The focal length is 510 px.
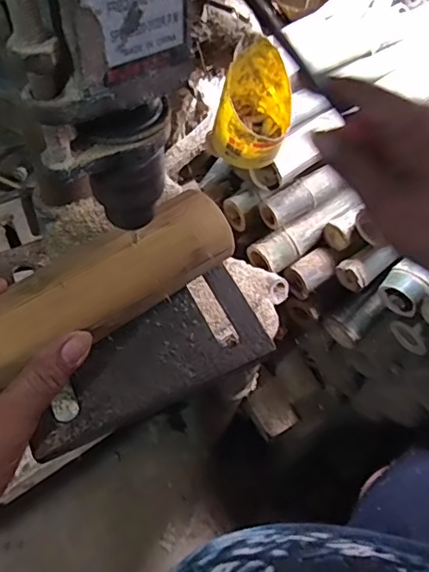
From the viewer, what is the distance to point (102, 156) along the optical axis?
222mm

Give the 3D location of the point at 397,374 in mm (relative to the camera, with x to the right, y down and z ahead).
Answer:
(280, 129, 828)

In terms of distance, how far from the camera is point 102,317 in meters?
0.308

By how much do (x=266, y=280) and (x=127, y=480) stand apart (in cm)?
57.8

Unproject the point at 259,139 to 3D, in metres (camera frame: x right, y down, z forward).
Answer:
(0.054, -0.177, 0.594)

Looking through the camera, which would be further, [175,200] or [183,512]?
[183,512]

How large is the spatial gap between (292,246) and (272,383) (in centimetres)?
27.0

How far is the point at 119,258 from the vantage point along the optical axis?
0.314 meters

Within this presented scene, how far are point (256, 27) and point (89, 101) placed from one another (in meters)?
1.130

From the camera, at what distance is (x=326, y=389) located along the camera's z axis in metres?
0.959

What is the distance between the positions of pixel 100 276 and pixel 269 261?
18.98 inches

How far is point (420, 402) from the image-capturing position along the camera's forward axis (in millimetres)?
836

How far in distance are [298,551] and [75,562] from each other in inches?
28.19

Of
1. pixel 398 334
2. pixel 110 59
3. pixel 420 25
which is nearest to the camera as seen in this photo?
pixel 110 59

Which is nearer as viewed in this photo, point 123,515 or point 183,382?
point 183,382

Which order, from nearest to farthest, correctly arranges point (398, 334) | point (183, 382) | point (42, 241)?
point (183, 382) < point (42, 241) < point (398, 334)

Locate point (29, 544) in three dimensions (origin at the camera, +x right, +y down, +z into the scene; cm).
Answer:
(-32.9, 44.7, 96.5)

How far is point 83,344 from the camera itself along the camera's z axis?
0.977 ft

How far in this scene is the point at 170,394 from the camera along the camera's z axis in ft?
1.074

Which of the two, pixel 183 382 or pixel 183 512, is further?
pixel 183 512

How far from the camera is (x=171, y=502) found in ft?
3.345

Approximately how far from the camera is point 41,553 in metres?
0.962

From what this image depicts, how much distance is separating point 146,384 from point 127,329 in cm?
4.0
